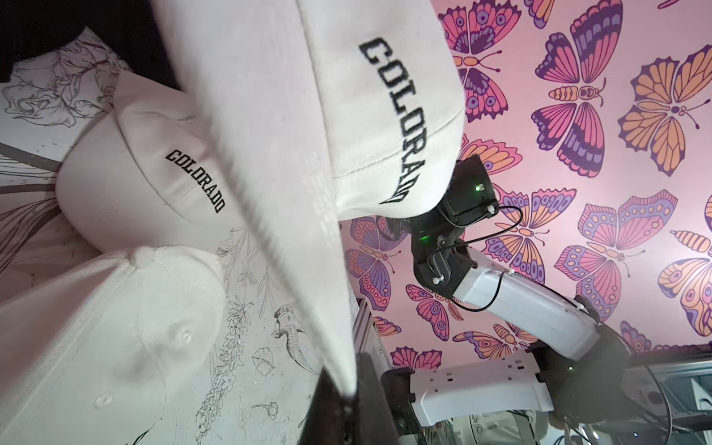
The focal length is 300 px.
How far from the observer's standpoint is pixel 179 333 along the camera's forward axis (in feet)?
0.755

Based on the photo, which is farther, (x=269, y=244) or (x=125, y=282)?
(x=125, y=282)

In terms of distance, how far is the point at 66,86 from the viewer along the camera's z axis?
0.273 meters

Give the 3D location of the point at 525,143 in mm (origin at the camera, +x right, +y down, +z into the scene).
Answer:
(368, -164, 653)

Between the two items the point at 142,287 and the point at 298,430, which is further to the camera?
the point at 298,430

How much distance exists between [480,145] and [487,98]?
9.6 centimetres

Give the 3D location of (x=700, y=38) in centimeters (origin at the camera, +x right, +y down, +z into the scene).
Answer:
(63.0, -31.5, 54.1)

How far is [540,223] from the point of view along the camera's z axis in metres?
0.693

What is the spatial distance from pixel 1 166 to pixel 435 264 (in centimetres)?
40.5

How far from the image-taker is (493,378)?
45.9 centimetres

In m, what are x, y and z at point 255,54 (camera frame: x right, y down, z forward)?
(-0.020, -0.032, 0.058)

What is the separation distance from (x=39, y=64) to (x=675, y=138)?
3.184 ft

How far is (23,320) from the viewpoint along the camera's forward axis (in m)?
0.154

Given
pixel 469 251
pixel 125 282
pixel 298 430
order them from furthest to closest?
1. pixel 298 430
2. pixel 469 251
3. pixel 125 282

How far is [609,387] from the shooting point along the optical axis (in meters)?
0.386

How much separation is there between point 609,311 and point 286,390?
726 millimetres

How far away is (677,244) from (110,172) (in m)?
0.976

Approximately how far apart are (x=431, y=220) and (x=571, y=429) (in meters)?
0.317

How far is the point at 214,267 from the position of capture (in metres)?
0.255

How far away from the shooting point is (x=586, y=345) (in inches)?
15.24

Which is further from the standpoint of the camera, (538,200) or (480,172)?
(538,200)

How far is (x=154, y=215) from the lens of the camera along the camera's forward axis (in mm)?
311

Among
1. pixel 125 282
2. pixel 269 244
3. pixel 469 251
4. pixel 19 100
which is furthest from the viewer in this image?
pixel 469 251
